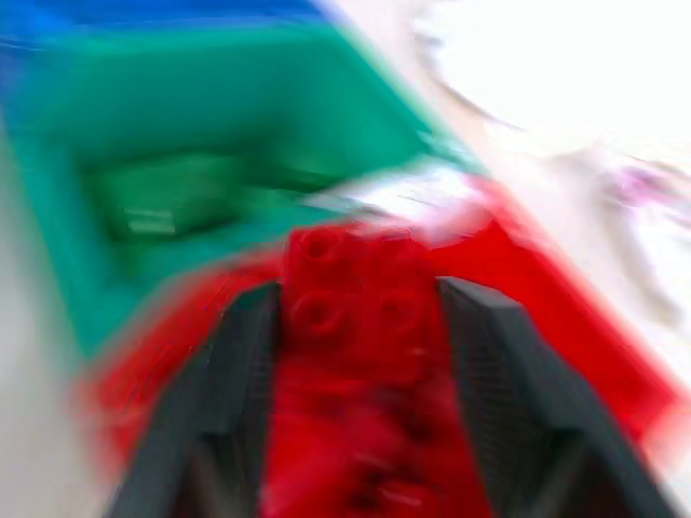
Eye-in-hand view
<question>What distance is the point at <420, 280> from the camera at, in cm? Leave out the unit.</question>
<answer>9.5</answer>
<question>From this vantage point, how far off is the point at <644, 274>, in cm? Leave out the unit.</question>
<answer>33.6</answer>
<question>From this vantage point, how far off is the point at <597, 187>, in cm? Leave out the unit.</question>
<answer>38.5</answer>
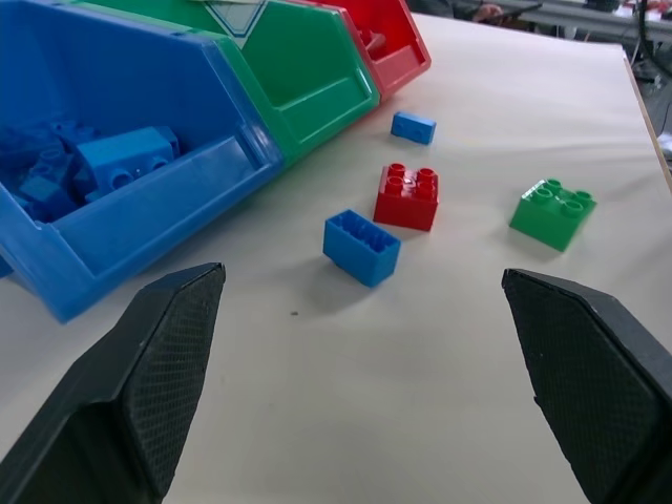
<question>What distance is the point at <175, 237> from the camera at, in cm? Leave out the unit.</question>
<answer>15.4</answer>
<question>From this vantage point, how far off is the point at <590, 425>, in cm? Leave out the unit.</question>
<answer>6.9</answer>
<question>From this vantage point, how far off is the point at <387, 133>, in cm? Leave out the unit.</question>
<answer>30.4</answer>
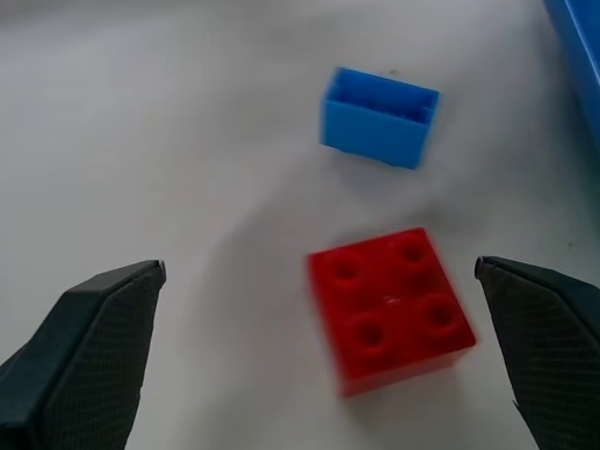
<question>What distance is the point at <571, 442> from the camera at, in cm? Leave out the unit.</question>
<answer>6.9</answer>
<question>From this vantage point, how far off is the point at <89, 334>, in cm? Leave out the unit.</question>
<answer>6.6</answer>
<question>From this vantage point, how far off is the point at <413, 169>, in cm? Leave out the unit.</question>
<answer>15.5</answer>
